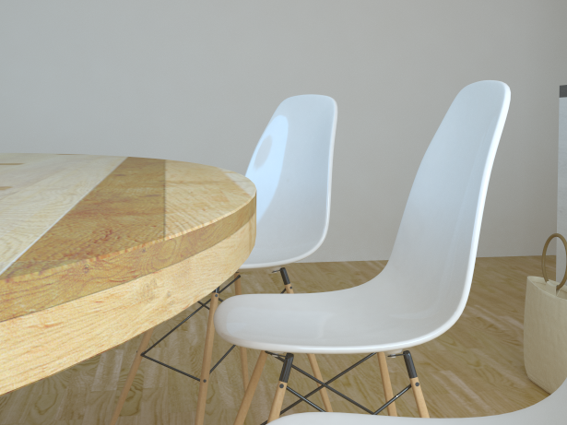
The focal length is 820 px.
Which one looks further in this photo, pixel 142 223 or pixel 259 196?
pixel 259 196

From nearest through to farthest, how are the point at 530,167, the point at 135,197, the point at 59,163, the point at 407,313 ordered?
the point at 135,197
the point at 407,313
the point at 59,163
the point at 530,167

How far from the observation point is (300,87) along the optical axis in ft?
15.5

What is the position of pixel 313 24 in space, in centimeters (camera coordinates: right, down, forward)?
(17, -109, 468)

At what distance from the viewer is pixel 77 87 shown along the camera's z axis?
4541 mm

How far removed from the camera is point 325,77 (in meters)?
4.72

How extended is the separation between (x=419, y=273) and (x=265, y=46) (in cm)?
328

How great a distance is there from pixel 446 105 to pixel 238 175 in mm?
3628

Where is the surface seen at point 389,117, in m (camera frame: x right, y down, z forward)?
(0.63, -0.56, 4.80)

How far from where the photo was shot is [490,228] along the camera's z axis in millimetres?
4967

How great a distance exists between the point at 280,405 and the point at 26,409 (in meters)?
1.32

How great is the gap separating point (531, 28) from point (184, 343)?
10.00 ft

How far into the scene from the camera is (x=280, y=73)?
4686 mm

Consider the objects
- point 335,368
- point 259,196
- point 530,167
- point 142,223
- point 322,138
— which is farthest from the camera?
point 530,167

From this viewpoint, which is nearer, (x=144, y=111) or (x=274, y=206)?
(x=274, y=206)

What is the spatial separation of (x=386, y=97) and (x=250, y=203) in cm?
392

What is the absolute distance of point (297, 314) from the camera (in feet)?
5.17

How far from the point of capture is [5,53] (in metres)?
4.47

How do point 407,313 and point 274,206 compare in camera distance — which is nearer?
point 407,313

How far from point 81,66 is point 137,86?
1.03 feet

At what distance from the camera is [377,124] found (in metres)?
4.79

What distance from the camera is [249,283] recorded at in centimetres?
422

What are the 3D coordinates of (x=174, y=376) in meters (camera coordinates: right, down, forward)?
(-0.34, 0.52, 2.71)
